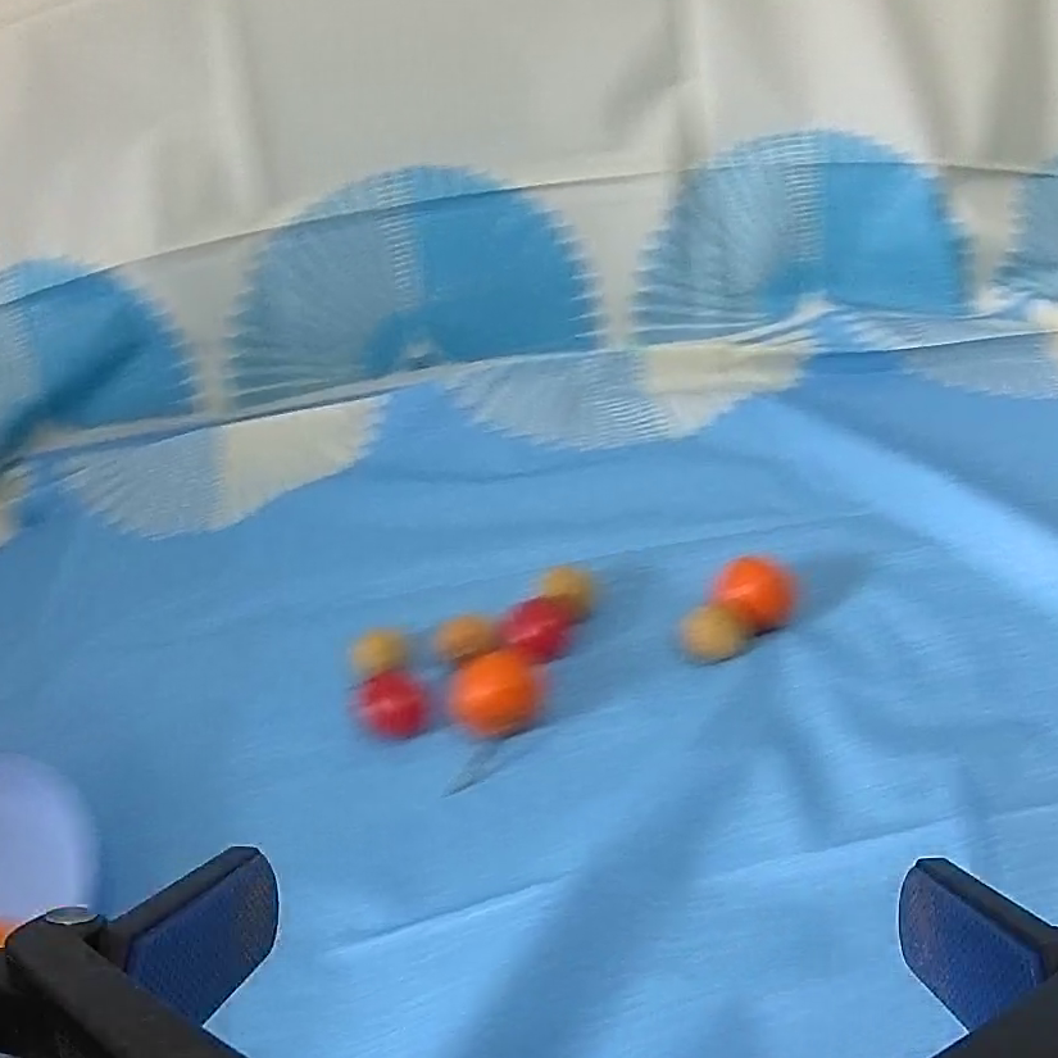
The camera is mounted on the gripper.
> An arrow in the image starts at the small tan round fruit at x=711, y=635 and ends at the orange fruit at x=496, y=693. Ignoring vertical movement, which way does it point, left or right?
Left.
> Explaining to a person looking back at the camera: is the small tan round fruit at x=711, y=635 on their right or left relative to the red fruit at x=390, y=698?
Left.
